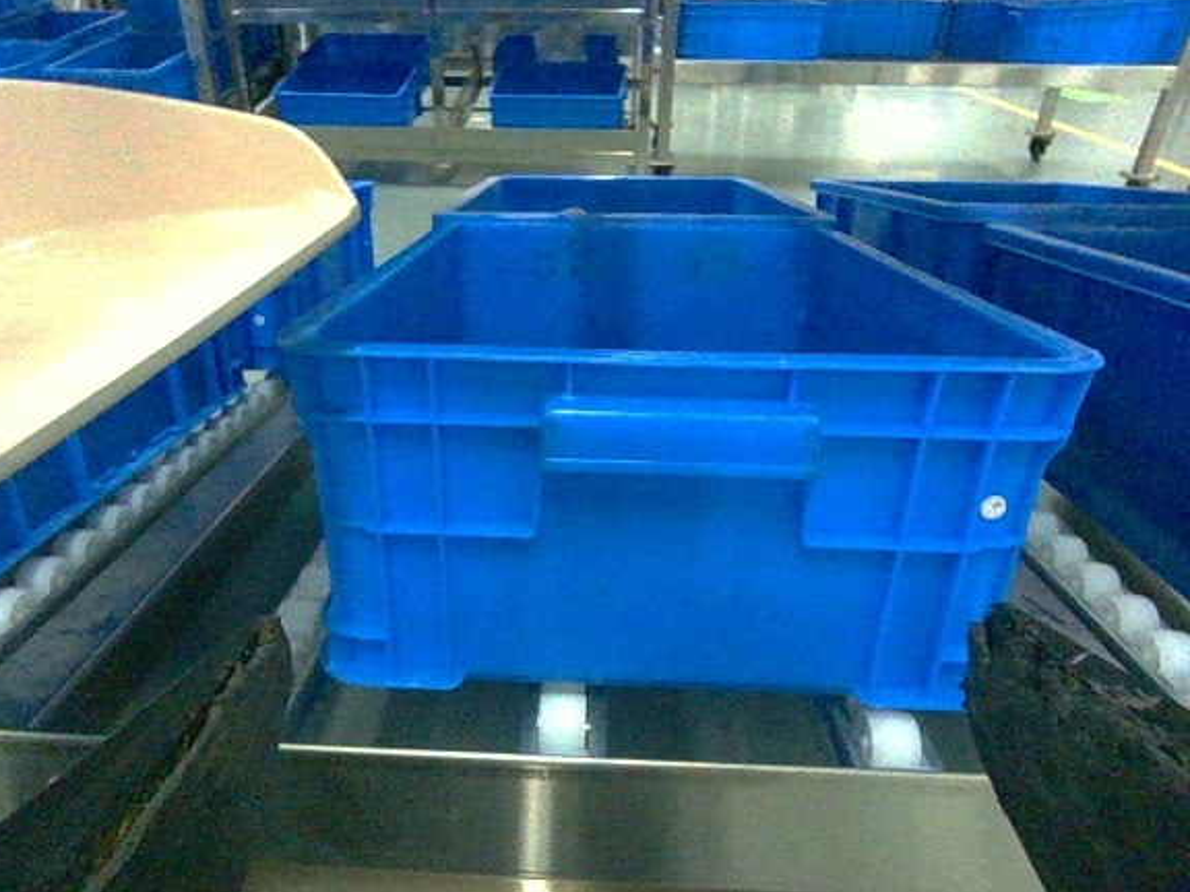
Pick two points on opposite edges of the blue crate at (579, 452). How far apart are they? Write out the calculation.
Real span ≈ 29.1 cm
Edge pixels: (313, 442), (1041, 471)
Span in the image = √((1041 - 313)² + (471 - 442)²) = 729 px
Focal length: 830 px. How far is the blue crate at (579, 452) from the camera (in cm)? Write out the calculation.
Depth = focal length × real span / span in the image = 830 × 29.1 / 729 = 33.1 cm
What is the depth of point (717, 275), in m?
0.698
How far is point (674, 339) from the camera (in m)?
0.722
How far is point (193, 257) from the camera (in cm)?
27.8
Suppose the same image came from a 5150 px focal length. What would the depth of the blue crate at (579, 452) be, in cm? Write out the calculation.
Depth = focal length × real span / span in the image = 5150 × 29.1 / 729 = 205.6 cm
